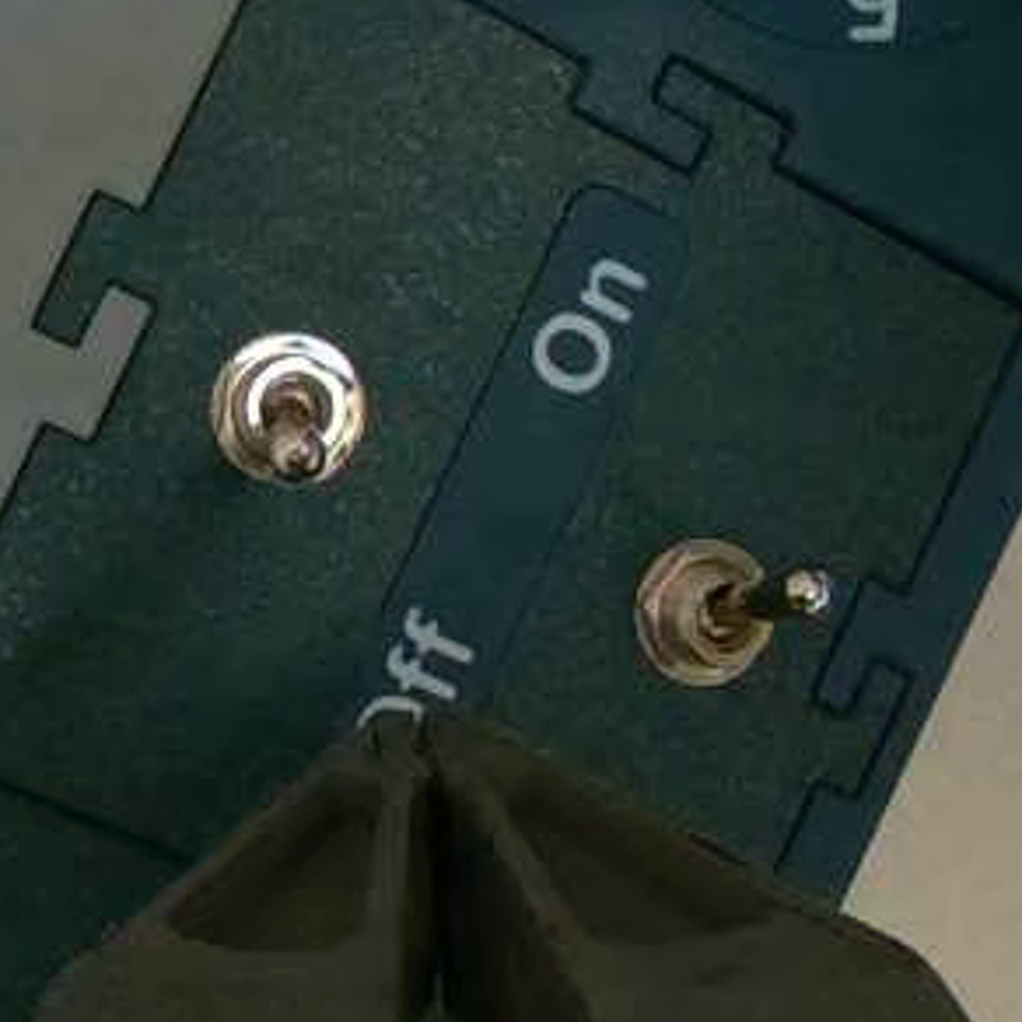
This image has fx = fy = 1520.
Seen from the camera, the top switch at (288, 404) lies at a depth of 16.6cm.
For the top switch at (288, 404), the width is 1.7cm.
